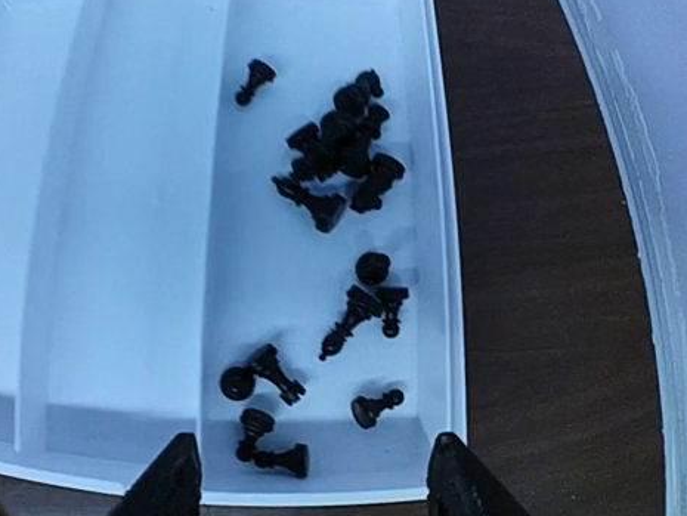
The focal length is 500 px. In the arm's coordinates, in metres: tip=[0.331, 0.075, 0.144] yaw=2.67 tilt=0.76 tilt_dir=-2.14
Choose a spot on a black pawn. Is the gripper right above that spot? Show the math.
Black pawn: at (367, 410)
Spot straight below the gripper: (290, 407)
Offset right in the picture ≈ 0.034 m
Offset up in the picture ≈ -0.002 m
Picture right, in the arm's axes = (cos(yaw), sin(yaw)) = (cos(2.67), sin(2.67)) = (-0.891, 0.454)
Picture up, in the arm's axes = (-sin(yaw), cos(yaw)) = (-0.454, -0.891)
Move = offset right · picture right + offset up · picture up = 0.034 · (-0.891, 0.454) + (-0.002) · (-0.454, -0.891) = (-0.029, 0.017) m
Goal = tip + move = (0.331, 0.075) + (-0.029, 0.017) = (0.302, 0.092) m
Length of the move = √((-0.029)² + 0.017²) = 0.034 m
Lined up (within 0.02 m)? 0.034 ≥ 0.02, so no
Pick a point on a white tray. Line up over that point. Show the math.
White tray: at (95, 249)
Spot straight below the gripper: (290, 407)
Offset right in the picture ≈ -0.095 m
Offset up in the picture ≈ 0.073 m
Picture right, in the arm's axes = (cos(yaw), sin(yaw)) = (cos(2.67), sin(2.67)) = (-0.891, 0.454)
Picture up, in the arm's axes = (-sin(yaw), cos(yaw)) = (-0.454, -0.891)
Move = offset right · picture right + offset up · picture up = -0.095 · (-0.891, 0.454) + 0.073 · (-0.454, -0.891) = (0.052, -0.108) m
Goal = tip + move = (0.331, 0.075) + (0.052, -0.108) = (0.383, -0.033) m
Length of the move = √(0.052² + (-0.108)²) = 0.120 m
Lined up before moving (within 0.02 m)? 0.120 ≥ 0.02, so no
